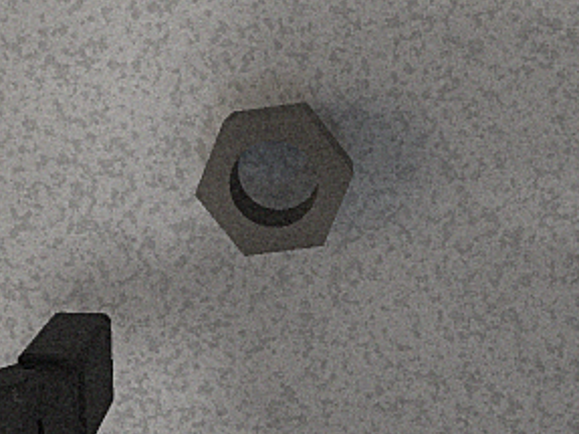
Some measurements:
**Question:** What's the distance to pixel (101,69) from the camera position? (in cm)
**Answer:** 24.2 cm

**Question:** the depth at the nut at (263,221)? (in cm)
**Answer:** 23.5 cm

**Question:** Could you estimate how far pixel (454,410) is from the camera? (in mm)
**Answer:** 264 mm

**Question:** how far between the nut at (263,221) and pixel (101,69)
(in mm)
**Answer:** 66 mm

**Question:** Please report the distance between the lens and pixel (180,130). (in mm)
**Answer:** 246 mm

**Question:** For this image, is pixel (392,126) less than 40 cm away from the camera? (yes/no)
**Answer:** yes

